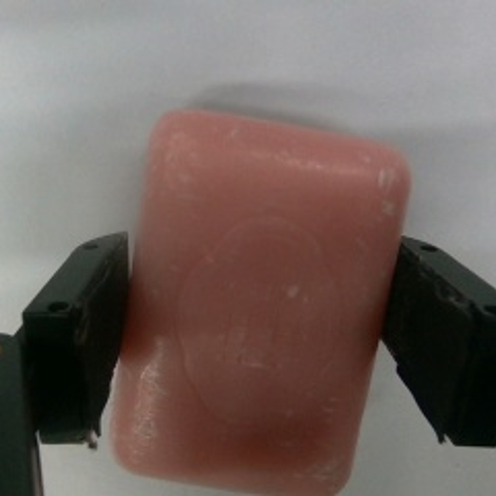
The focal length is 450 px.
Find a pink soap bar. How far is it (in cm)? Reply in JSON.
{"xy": [273, 207], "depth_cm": 7.6}
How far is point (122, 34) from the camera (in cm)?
10.8
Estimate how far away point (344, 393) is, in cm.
8.2
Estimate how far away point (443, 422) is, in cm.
7.3
